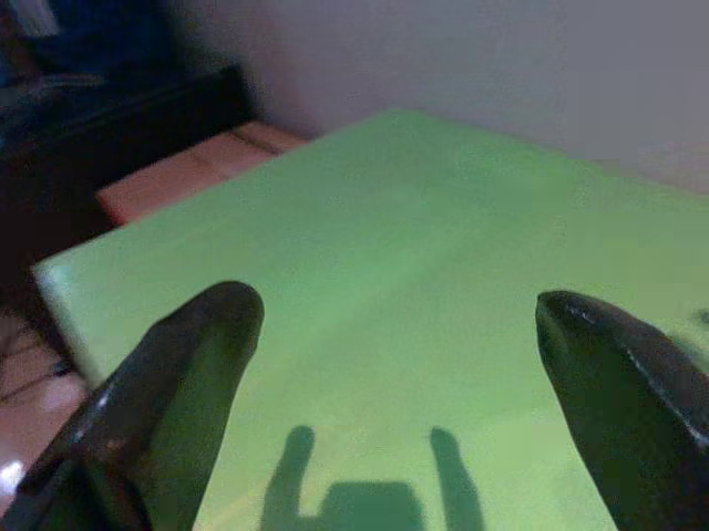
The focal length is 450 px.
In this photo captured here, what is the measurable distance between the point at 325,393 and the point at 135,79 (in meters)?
0.81

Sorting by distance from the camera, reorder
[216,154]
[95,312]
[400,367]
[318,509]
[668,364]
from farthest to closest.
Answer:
[216,154]
[95,312]
[400,367]
[318,509]
[668,364]

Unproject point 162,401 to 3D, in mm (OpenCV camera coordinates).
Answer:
(-28, 18, 62)

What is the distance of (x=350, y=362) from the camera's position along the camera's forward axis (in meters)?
0.30

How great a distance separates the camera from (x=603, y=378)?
77 millimetres

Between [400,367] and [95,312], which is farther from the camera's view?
[95,312]

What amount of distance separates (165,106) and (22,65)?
35.0cm

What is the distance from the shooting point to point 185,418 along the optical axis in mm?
67

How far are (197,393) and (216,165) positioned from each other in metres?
0.78

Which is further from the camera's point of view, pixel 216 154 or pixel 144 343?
pixel 216 154

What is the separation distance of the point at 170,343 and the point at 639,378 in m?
0.07

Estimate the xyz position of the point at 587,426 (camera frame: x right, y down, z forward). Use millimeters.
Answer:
(42, 29, 84)

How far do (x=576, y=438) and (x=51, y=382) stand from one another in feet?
3.87

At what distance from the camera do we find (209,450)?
79 mm

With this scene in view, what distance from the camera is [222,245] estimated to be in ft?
1.38

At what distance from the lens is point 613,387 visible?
7.5 centimetres

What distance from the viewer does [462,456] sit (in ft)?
0.80

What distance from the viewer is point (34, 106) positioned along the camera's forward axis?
0.77m

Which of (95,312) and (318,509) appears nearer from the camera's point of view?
(318,509)

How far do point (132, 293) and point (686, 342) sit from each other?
0.41 meters

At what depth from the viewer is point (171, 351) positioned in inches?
2.77

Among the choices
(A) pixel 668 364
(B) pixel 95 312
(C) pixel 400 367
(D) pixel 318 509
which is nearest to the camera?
(A) pixel 668 364

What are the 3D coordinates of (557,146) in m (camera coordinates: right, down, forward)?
(0.210, -0.130, 0.478)
